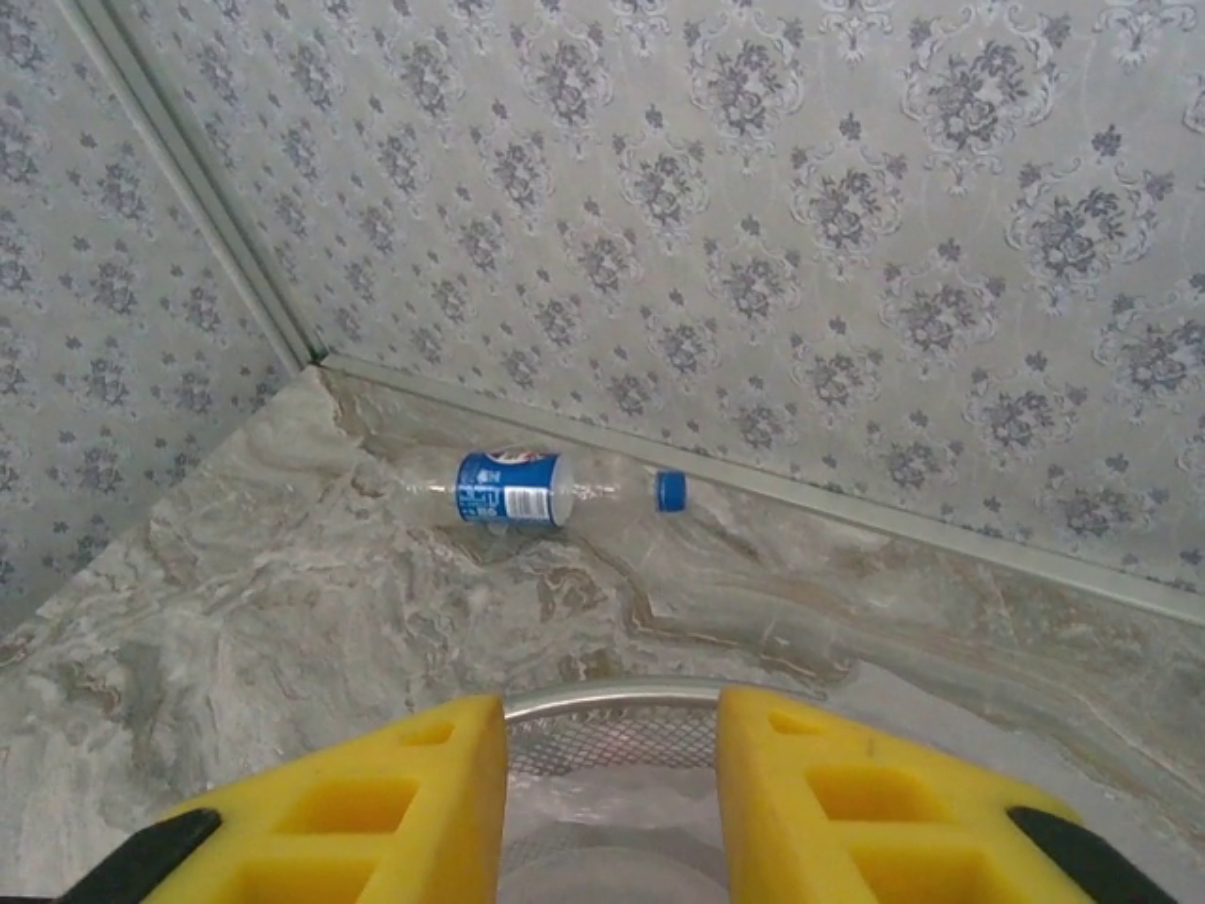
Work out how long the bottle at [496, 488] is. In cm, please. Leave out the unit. 22.9
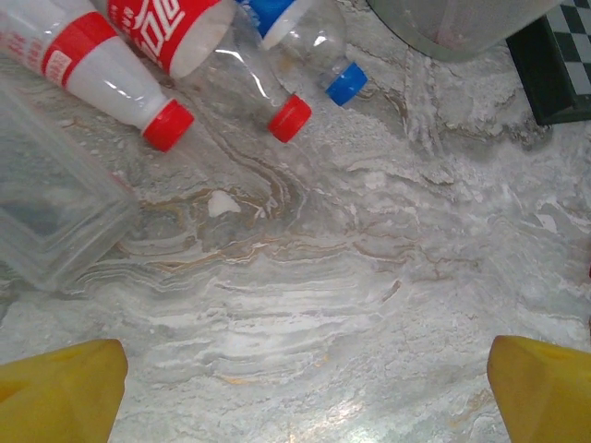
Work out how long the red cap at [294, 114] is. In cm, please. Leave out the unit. 2.9
